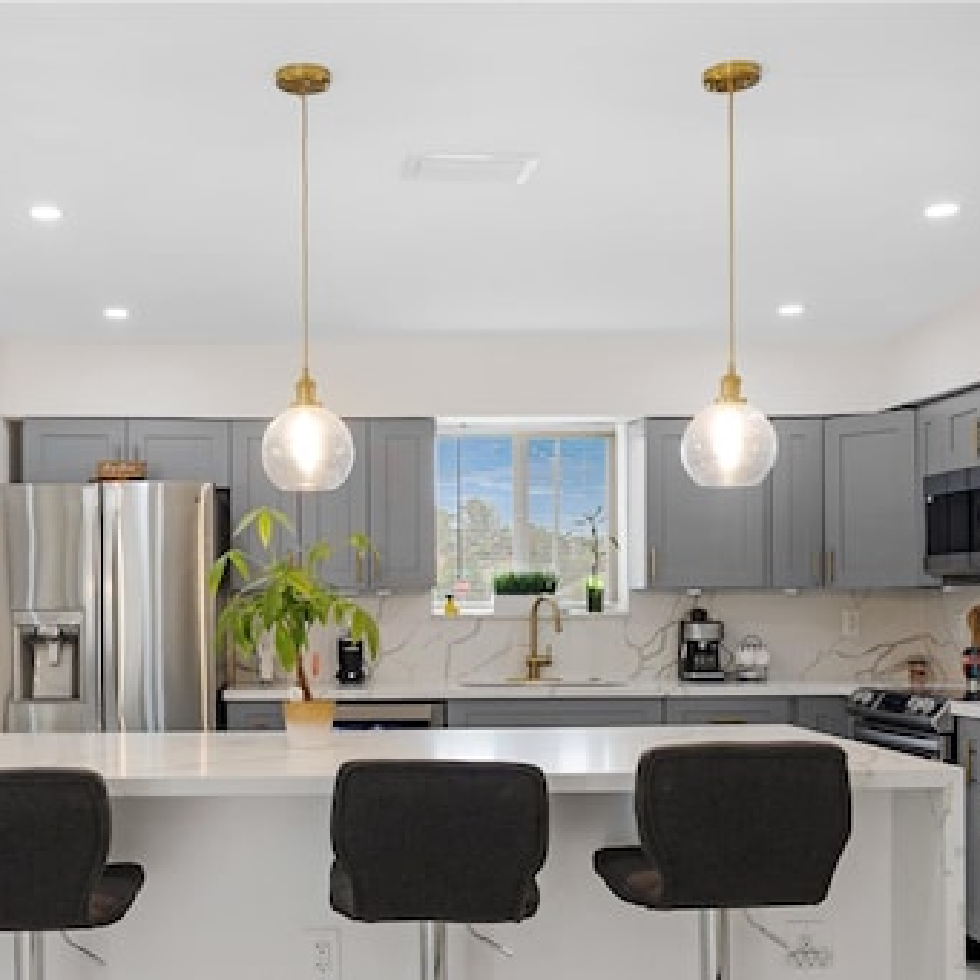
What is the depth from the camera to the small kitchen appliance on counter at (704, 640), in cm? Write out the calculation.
Edges: (701, 607), (701, 681)
True span parallel to the image plane ≈ 34.6 cm
Apparent span = 681 − 607 = 74 px
Focal length ≈ 1340 px
Distance from the camera = focal length × true span / apparent span = 1340 × 34.6 / 74 = 626.5 cm
